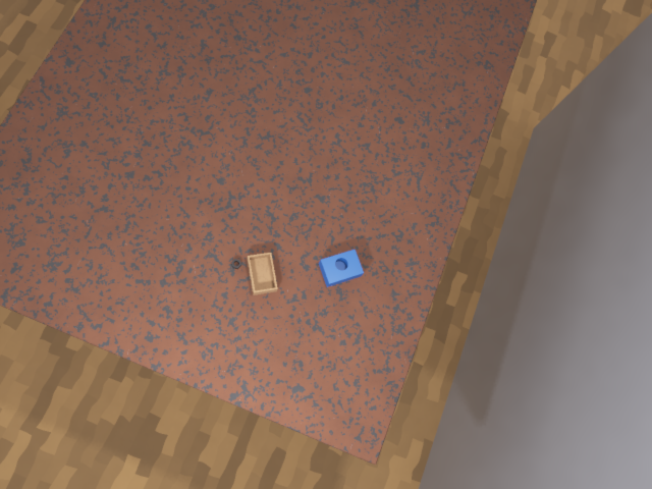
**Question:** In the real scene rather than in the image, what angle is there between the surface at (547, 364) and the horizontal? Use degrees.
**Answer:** 90

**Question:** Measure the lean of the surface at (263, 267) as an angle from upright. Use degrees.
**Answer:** 90

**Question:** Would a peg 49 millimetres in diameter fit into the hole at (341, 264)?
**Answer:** nope

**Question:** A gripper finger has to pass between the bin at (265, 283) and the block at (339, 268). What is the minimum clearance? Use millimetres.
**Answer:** 88

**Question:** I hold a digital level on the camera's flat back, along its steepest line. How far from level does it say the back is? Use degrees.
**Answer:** 19

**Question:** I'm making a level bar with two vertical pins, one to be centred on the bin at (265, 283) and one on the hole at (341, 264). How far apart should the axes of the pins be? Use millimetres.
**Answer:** 148

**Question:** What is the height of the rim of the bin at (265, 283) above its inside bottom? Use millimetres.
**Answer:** 18

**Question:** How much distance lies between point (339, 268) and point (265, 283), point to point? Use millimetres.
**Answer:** 145

